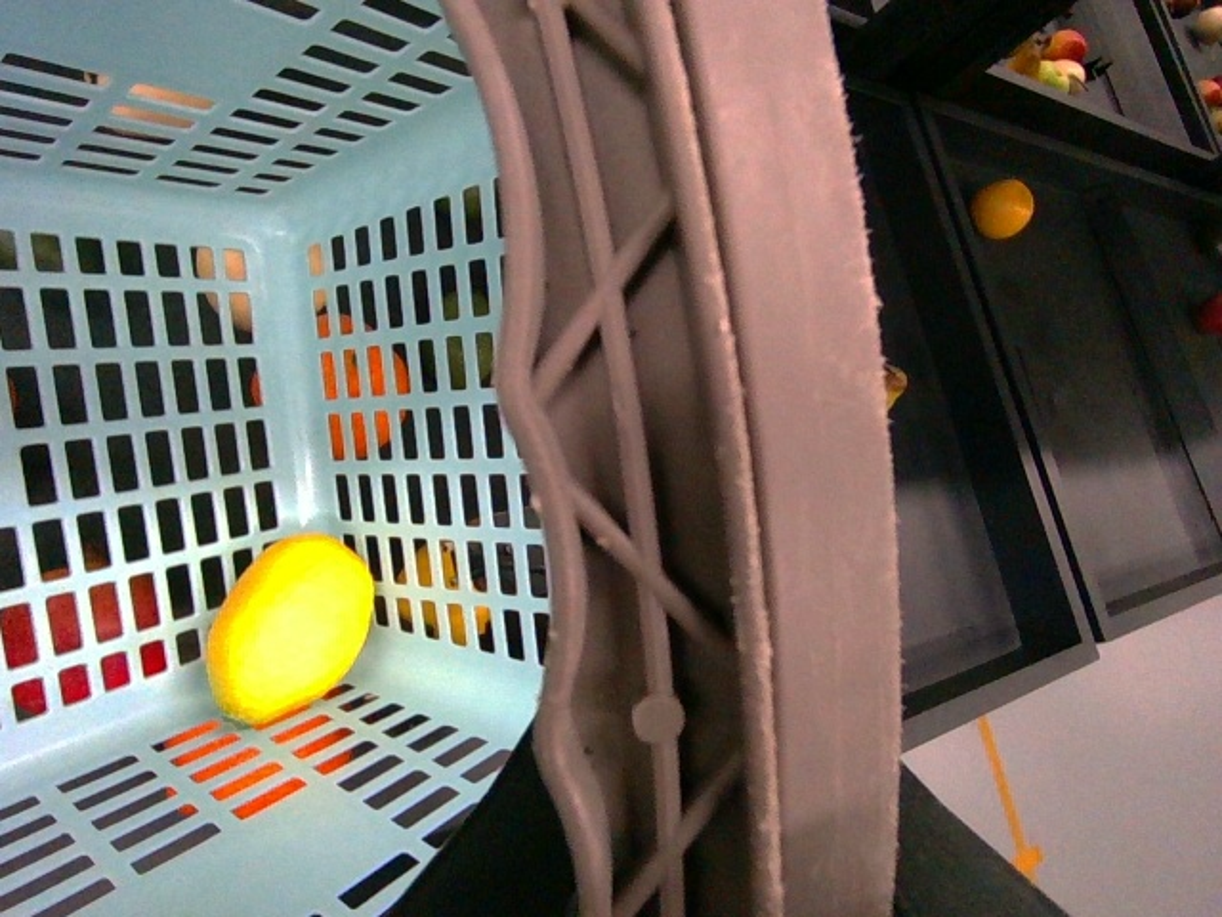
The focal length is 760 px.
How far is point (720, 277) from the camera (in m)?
0.07
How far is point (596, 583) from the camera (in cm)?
7.5
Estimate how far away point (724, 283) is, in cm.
6.6
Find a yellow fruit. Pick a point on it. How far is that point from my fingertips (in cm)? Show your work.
Where the fingertips would meet: at (676, 627), depth ≈ 10.2 cm
Yellow fruit: at (291, 629), depth ≈ 29.0 cm
Forward = object depth − fingertip depth = 29.0 − 10.2 = 18.8 cm
Right of the fingertips ≈ -13.1 cm
Down from the fingertips ≈ 4.1 cm
Straight-line distance = √(forward² + right² + down²) = √(18.8² + (-13.1)² + 4.1²) = 23.3 cm
